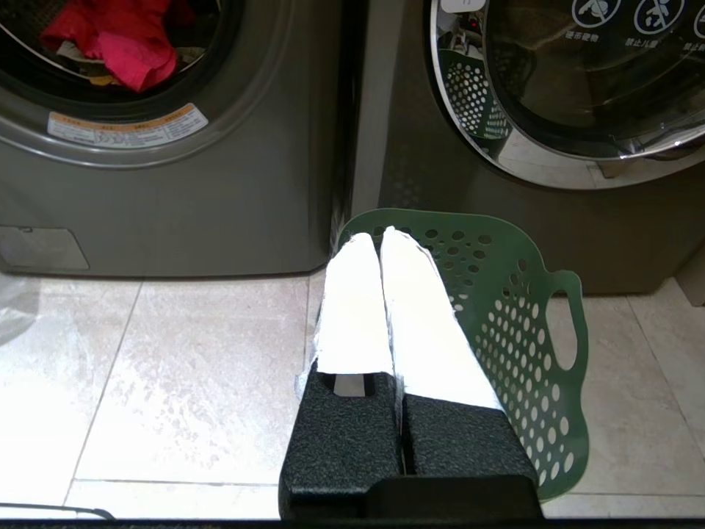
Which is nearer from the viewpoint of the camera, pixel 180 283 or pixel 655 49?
pixel 655 49

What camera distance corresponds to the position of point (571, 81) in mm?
648

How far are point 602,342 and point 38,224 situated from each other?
1.086 metres

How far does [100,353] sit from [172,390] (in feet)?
0.529

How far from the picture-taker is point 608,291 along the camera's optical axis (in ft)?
3.279

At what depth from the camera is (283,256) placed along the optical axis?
3.086ft

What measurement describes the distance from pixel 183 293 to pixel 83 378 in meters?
0.237

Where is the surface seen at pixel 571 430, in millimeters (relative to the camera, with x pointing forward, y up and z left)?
(513, -178, -235)

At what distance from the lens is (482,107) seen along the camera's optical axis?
66.6cm

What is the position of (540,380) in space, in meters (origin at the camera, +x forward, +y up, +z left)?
(0.604, -0.146, -0.236)

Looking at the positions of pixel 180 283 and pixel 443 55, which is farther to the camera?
pixel 180 283

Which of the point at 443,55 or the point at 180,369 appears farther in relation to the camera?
the point at 180,369

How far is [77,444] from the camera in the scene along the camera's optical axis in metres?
0.741

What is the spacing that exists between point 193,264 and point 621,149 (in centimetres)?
76.2

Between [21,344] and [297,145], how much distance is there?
62.8 centimetres

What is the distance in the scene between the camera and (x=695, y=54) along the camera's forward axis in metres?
0.619

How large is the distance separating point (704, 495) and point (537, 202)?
1.771ft

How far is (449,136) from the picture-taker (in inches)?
28.14

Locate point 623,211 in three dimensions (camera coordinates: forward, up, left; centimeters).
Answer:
(82.6, 9.2, -46.6)

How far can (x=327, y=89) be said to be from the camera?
0.696 meters

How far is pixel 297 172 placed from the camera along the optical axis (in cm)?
78.6
